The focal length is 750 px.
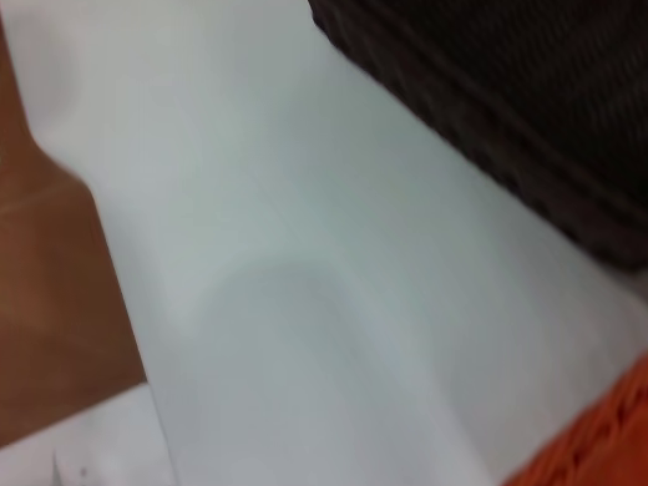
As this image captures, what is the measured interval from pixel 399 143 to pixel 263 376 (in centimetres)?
14.4

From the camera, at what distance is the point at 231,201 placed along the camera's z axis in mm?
412

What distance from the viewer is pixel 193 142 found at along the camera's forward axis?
1.412 feet

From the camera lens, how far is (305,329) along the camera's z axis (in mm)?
375

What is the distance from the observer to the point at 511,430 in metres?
0.342

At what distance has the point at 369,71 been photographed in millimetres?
424

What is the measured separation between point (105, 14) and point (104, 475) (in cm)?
28.1

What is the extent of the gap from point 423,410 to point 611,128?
6.86 inches

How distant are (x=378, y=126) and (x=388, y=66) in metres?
0.036

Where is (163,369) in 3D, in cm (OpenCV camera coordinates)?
(-8.0, 6.3, 37.9)

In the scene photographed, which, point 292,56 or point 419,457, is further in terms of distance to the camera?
point 292,56

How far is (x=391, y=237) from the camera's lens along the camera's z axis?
388mm

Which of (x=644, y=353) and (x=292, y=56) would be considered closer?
(x=644, y=353)

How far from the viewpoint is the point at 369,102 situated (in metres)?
0.422

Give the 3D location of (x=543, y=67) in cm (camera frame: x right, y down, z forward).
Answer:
(11.9, -9.5, 40.8)

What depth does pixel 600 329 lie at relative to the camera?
0.353 metres

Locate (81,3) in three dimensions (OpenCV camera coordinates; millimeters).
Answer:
(-155, -153, 485)

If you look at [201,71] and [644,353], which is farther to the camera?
[201,71]

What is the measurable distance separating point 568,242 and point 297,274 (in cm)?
13.7

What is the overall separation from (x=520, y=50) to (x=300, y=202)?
14.8 centimetres

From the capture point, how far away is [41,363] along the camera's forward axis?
0.391 metres
